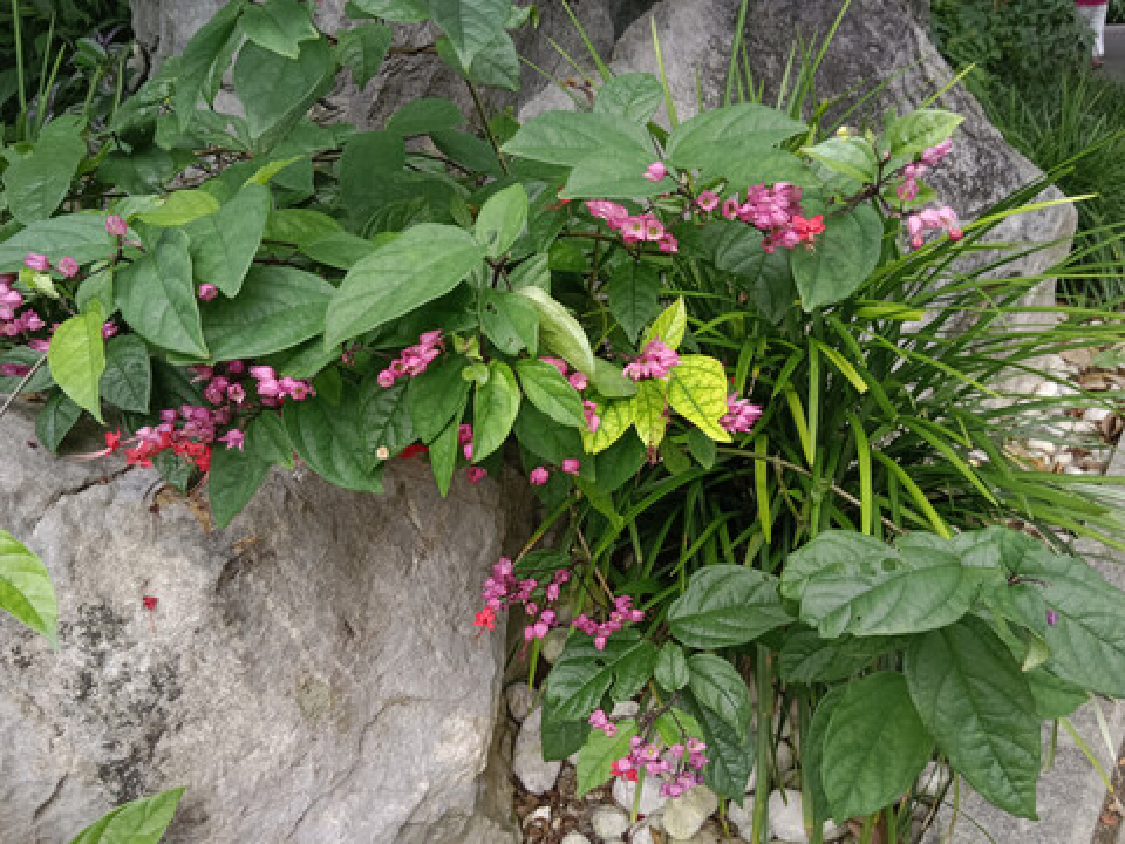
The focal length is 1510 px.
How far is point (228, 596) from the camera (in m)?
1.055
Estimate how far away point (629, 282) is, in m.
0.981
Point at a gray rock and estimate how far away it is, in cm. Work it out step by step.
Position in the image: (533, 756)
Endpoints: (533, 709), (537, 793)
Apparent size = sqrt((537 - 533)^2 + (793 - 709)^2) = 84 px
Real size ≈ 7.1 cm
Depth = focal length * real size / apparent size = 1510 * 7.1 / 84 = 127.6 cm
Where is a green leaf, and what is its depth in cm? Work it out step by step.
Position in the image: (978, 711)
Endpoints: (938, 631), (1030, 817)
Apparent size = sqrt((1030 - 938)^2 + (817 - 631)^2) = 208 px
Real size ≈ 12.2 cm
Depth = focal length * real size / apparent size = 1510 * 12.2 / 208 = 88.6 cm
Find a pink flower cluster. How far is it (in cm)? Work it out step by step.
Position in the image: (769, 214)
Endpoints: (701, 193), (823, 230)
Apparent size = sqrt((823 - 701)^2 + (230 - 193)^2) = 127 px
Real size ≈ 7.6 cm
Depth = focal length * real size / apparent size = 1510 * 7.6 / 127 = 90.4 cm
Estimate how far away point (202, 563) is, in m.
1.049
